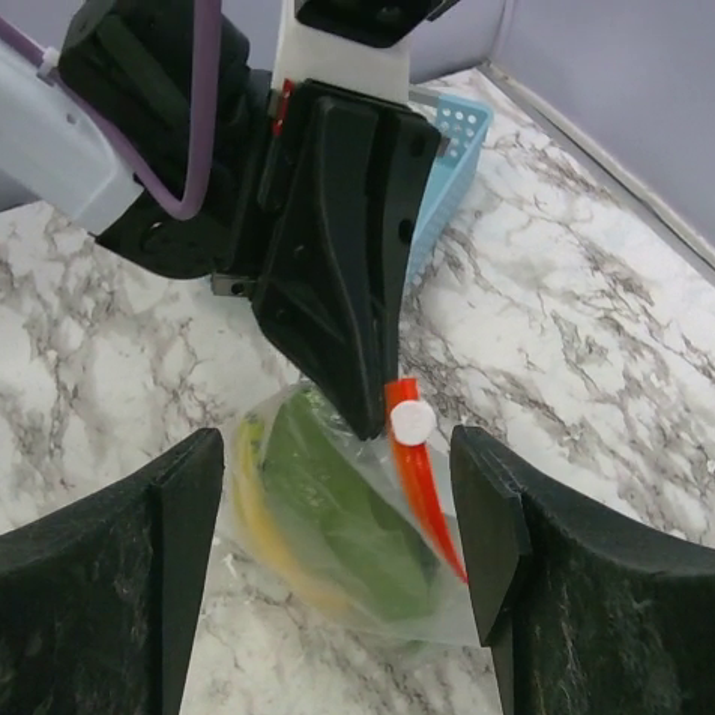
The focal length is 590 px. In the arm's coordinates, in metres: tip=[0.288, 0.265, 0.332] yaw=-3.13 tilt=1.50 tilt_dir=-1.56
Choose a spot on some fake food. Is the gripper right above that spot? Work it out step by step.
Fake food: pixel (331, 518)
Spot straight below the gripper: (349, 655)
Offset right in the picture: about -0.006 m
Offset up in the picture: about 0.019 m
Picture right, in the arm's axes = (cos(yaw), sin(yaw)) = (cos(-3.13), sin(-3.13)) = (-1.000, -0.012)
Picture up, in the arm's axes = (-sin(yaw), cos(yaw)) = (0.012, -1.000)
Move = offset right * picture right + offset up * picture up = -0.006 * (-1.000, -0.012) + 0.019 * (0.012, -1.000) = (0.006, -0.019) m
Goal = tip + move = (0.288, 0.265) + (0.006, -0.019) = (0.294, 0.246) m
Length of the move = sqrt(0.006^2 + (-0.019)^2) = 0.01992 m
Lined up (within 0.02 m)? 0.01992 < 0.02, so yes
